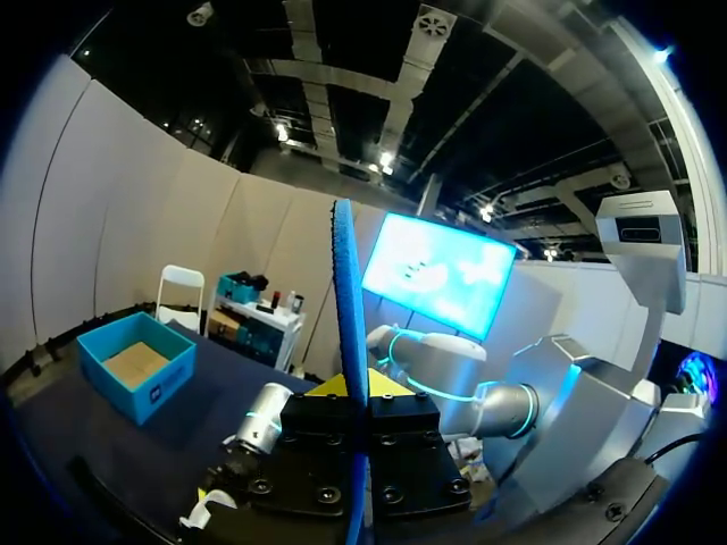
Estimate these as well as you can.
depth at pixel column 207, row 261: 2.50 meters.
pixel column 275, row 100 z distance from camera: 4.25 meters.
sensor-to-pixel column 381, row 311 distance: 2.19 meters.
